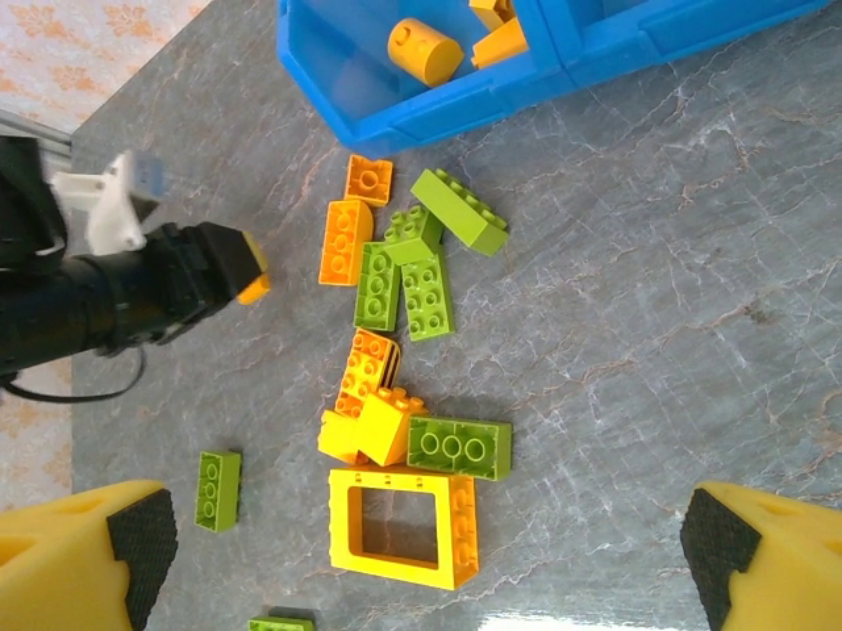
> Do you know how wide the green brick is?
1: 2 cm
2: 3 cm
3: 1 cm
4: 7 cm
2
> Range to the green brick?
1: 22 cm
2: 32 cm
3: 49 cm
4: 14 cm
2
